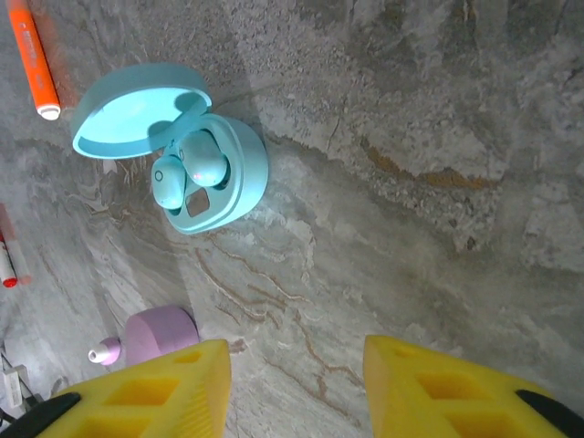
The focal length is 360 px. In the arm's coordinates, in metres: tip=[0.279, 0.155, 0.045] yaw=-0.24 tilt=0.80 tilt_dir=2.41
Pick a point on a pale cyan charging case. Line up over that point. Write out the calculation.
Pale cyan charging case: at (229, 174)
Where the gripper would land: (361, 319)
Gap right in the picture: about -0.043 m
Gap up in the picture: about 0.048 m
Picture right, in the arm's axes = (cos(yaw), sin(yaw)) = (cos(-0.24), sin(-0.24)) = (0.971, -0.238)
Picture up, in the arm's axes = (-sin(yaw), cos(yaw)) = (0.238, 0.971)
Move = gap right * picture right + gap up * picture up = -0.043 * (0.971, -0.238) + 0.048 * (0.238, 0.971) = (-0.030, 0.057) m
Goal = tip + move = (0.279, 0.155) + (-0.030, 0.057) = (0.249, 0.212) m
Length of the move = sqrt((-0.030)^2 + 0.057^2) = 0.064 m
Lined up before the move (within 0.02 m)? 0.064 >= 0.02, so no
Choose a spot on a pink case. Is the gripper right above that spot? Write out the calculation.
Pink case: at (160, 333)
Where the gripper would land: (361, 319)
Gap right in the picture: about -0.096 m
Gap up in the picture: about -0.025 m
Picture right, in the arm's axes = (cos(yaw), sin(yaw)) = (cos(-0.24), sin(-0.24)) = (0.971, -0.238)
Picture up, in the arm's axes = (-sin(yaw), cos(yaw)) = (0.238, 0.971)
Move = gap right * picture right + gap up * picture up = -0.096 * (0.971, -0.238) + (-0.025) * (0.238, 0.971) = (-0.099, -0.001) m
Goal = tip + move = (0.279, 0.155) + (-0.099, -0.001) = (0.180, 0.154) m
Length of the move = sqrt((-0.099)^2 + (-0.001)^2) = 0.099 m
Lined up (within 0.02 m)? 0.099 >= 0.02, so no
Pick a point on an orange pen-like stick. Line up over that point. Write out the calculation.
Orange pen-like stick: at (32, 59)
Where the gripper would land: (361, 319)
Gap right in the picture: about -0.285 m
Gap up in the picture: about 0.146 m
Picture right, in the arm's axes = (cos(yaw), sin(yaw)) = (cos(-0.24), sin(-0.24)) = (0.971, -0.238)
Picture up, in the arm's axes = (-sin(yaw), cos(yaw)) = (0.238, 0.971)
Move = gap right * picture right + gap up * picture up = -0.285 * (0.971, -0.238) + 0.146 * (0.238, 0.971) = (-0.242, 0.210) m
Goal = tip + move = (0.279, 0.155) + (-0.242, 0.210) = (0.037, 0.365) m
Length of the move = sqrt((-0.242)^2 + 0.210^2) = 0.320 m
Lined up before the move (within 0.02 m)? 0.320 >= 0.02, so no
